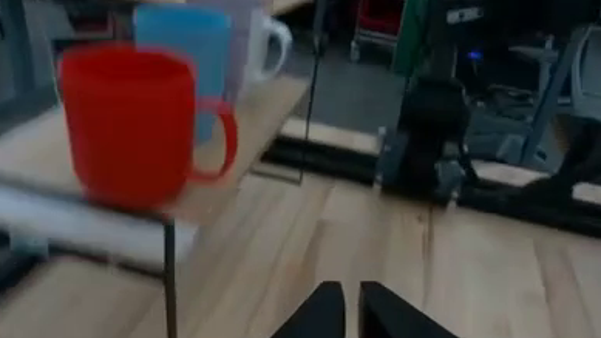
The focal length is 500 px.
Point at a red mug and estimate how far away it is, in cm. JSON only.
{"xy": [133, 105], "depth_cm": 30.3}
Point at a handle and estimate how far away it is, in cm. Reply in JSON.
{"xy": [209, 104], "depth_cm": 34.3}
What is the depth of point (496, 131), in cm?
247.5
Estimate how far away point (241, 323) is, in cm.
47.8
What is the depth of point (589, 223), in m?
0.700
